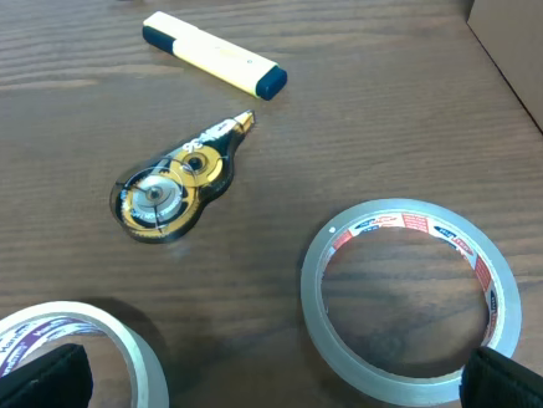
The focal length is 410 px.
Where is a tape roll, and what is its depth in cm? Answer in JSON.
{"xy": [406, 213], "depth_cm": 20.0}
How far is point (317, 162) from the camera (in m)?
0.230
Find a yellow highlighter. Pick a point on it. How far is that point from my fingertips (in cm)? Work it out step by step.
Where the fingertips would meet: pixel (268, 367), depth ≈ 9.5 cm
Yellow highlighter: pixel (237, 66), depth ≈ 25.8 cm
Ahead = object depth - fingertip depth = 25.8 - 9.5 = 16.3 cm
Right of the fingertips ≈ -2.1 cm
Down from the fingertips ≈ -13.5 cm
Distance = √(ahead² + right² + down²) = √(16.3² + (-2.1)² + (-13.5)²) = 21.3 cm
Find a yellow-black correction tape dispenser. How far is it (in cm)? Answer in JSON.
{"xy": [163, 192], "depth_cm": 21.5}
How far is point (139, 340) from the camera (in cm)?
17.4
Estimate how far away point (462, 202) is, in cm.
21.0
